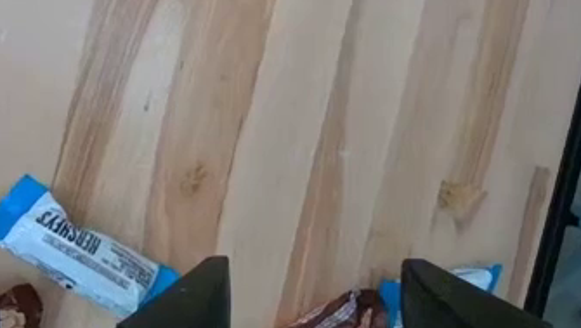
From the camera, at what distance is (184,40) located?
0.277 meters

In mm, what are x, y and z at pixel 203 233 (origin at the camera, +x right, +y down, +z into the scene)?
(-46, 36, 290)

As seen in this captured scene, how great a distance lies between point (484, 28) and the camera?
1.163ft

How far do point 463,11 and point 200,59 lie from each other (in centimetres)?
16.8

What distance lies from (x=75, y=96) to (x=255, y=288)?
0.137 metres

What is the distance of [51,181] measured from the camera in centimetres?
25.6

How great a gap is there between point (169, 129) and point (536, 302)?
287 millimetres

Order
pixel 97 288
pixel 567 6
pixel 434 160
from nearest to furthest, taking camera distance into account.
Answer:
pixel 97 288 < pixel 434 160 < pixel 567 6

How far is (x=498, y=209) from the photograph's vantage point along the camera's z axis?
14.74 inches

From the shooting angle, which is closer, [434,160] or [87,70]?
[87,70]

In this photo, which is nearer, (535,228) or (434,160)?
(434,160)

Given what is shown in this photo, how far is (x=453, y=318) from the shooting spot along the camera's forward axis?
0.274 feet

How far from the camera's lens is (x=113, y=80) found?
0.264m

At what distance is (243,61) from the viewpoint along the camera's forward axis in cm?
29.0

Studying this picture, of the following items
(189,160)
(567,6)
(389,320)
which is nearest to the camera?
(189,160)

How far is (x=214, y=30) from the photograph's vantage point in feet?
0.925

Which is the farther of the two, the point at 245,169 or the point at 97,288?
the point at 245,169

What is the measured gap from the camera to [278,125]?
30.2cm

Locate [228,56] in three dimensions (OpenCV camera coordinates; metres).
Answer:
(-0.032, -0.054, 0.286)

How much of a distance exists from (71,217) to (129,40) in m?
0.088

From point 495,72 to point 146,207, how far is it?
0.232 m

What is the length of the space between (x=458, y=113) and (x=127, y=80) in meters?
0.201

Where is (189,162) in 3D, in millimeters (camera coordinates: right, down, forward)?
(-51, -1, 283)
